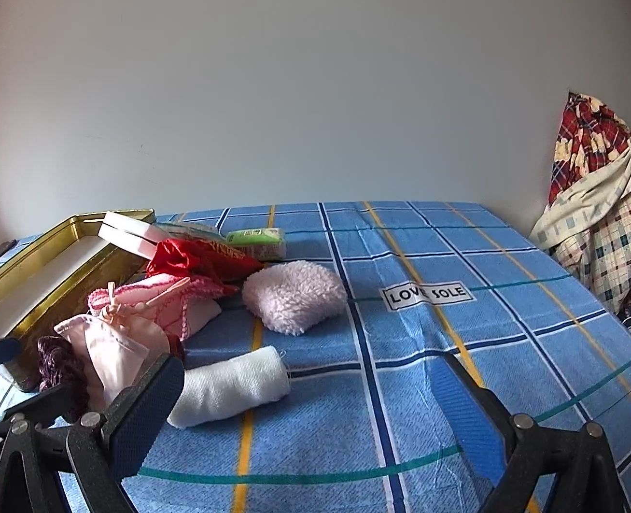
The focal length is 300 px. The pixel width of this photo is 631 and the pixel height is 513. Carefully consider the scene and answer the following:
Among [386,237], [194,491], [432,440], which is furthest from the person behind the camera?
[386,237]

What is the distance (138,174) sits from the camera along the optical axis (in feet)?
1.48

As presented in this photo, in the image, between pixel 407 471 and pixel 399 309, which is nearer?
pixel 407 471

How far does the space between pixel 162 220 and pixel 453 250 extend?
1.509 ft

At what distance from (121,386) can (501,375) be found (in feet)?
0.82

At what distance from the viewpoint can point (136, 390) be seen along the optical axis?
0.07m

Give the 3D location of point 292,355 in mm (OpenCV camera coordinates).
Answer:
(-16, 71, 207)

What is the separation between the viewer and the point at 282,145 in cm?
45.9

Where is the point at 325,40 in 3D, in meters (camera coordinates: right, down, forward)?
(0.018, -0.333, 0.371)

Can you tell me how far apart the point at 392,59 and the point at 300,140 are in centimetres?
21.0

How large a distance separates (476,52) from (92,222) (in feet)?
2.38

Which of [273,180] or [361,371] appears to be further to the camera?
[273,180]

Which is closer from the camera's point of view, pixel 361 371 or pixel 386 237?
pixel 361 371

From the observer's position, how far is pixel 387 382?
17.9cm

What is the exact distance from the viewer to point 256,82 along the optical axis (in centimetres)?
40.2

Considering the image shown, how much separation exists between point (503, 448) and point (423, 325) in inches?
6.93

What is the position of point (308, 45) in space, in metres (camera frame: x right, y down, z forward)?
(-0.008, -0.326, 0.375)

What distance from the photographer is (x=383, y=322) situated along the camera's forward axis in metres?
0.23

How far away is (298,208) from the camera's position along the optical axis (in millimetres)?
484

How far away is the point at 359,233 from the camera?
39.7 centimetres

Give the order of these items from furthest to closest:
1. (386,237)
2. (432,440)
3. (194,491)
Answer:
(386,237), (432,440), (194,491)

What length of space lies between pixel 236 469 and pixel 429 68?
570 mm

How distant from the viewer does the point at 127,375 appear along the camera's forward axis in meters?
0.14
